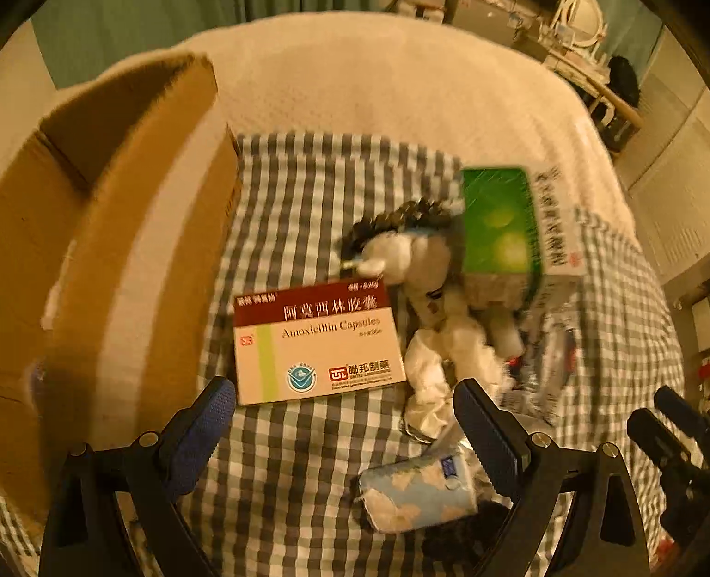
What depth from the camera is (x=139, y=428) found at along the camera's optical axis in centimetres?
11.1

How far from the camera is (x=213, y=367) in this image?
0.192m

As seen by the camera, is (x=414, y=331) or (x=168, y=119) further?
(x=414, y=331)

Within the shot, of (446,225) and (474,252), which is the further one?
(446,225)

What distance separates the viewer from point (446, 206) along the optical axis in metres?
0.253

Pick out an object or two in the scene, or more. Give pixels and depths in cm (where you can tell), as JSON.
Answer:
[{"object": "checked cloth", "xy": [309, 470], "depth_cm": 17.1}, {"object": "white plush toy", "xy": [429, 304], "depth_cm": 21.6}, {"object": "green carton", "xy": [498, 225], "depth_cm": 16.0}, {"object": "cardboard box", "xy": [100, 207]}, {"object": "red-and-white pill box", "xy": [315, 346], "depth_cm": 17.2}, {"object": "pale blue tissue pack", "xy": [415, 494], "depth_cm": 16.5}]

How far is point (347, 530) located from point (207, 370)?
6.54 inches

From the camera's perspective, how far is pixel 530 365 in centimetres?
18.8

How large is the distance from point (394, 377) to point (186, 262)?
158mm

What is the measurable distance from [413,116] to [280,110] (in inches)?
5.80

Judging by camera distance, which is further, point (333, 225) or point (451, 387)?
point (333, 225)

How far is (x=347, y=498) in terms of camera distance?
16.6 centimetres

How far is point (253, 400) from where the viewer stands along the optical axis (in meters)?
0.153

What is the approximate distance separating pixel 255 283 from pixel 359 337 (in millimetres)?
101

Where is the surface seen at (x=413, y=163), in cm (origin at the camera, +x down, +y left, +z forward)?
(-12.6, -6.0, 26.2)

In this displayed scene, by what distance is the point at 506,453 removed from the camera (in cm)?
6.4

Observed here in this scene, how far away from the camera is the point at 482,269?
160mm

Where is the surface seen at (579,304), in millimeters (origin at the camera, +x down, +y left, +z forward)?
(15, -246, 236)
